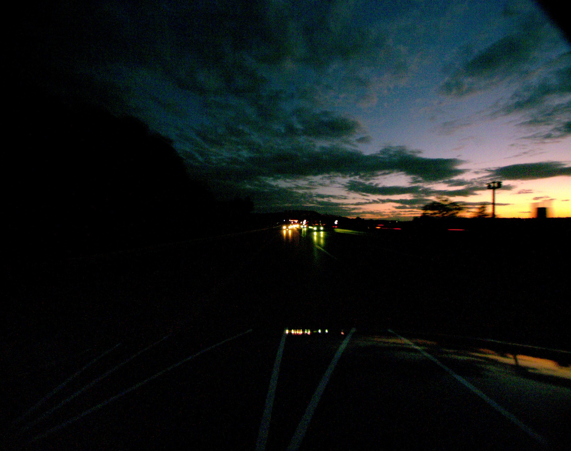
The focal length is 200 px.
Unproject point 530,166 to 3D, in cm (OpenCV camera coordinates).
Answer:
(605, -153, 499)

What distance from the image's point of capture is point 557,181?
14.7 ft

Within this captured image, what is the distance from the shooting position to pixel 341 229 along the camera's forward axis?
38254mm

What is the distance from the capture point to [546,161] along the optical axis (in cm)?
469

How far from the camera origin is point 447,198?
4216cm

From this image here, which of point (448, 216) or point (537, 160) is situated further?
point (448, 216)

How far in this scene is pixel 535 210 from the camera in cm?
491

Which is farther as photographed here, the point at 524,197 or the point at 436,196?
the point at 436,196

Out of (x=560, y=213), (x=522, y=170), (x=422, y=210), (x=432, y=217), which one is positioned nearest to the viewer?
(x=560, y=213)

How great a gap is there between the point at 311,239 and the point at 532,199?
57.6 feet

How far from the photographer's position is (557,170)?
448 cm

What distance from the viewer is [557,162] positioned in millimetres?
4458

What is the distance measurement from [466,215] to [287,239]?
15.0m

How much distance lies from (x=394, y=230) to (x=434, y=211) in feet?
114

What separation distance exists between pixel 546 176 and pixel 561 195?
0.53 metres

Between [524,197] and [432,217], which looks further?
[432,217]

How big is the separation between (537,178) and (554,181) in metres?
0.31

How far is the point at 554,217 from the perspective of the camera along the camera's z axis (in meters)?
4.58

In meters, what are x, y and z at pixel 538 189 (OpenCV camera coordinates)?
(6.07, -0.93, 4.84)

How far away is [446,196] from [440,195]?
6.20 ft

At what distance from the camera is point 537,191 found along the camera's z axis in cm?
485

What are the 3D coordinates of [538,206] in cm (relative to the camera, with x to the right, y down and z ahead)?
(610, -51, 486)

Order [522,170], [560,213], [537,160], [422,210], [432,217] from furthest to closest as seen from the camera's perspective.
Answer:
[422,210]
[432,217]
[522,170]
[537,160]
[560,213]
